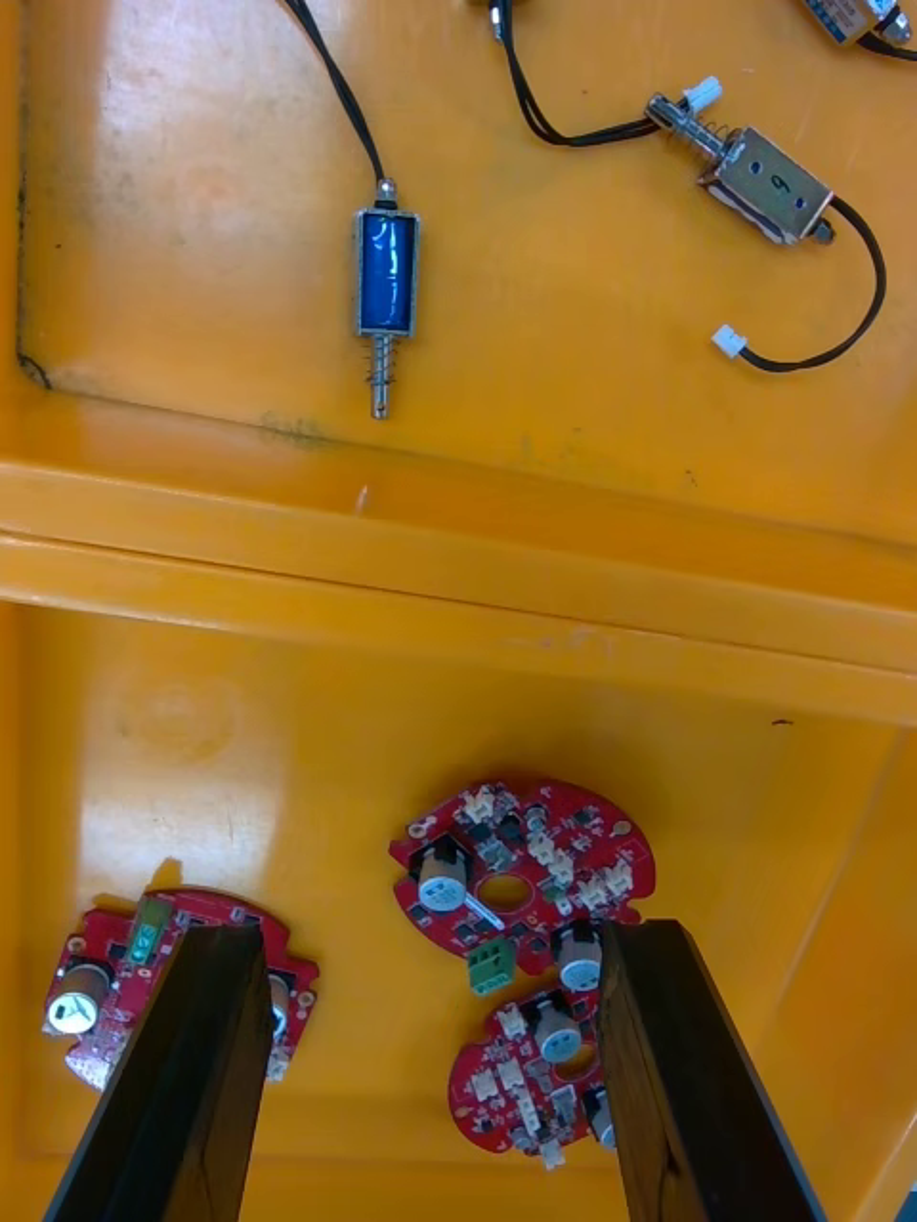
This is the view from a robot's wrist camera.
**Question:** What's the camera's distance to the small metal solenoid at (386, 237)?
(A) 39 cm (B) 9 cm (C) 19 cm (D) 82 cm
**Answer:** C

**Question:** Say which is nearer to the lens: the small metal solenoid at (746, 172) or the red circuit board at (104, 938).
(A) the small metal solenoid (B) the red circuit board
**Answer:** A

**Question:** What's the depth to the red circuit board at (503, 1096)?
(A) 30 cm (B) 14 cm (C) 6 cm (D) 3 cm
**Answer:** A

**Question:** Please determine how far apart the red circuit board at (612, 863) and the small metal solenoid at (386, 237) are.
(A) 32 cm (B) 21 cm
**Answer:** B

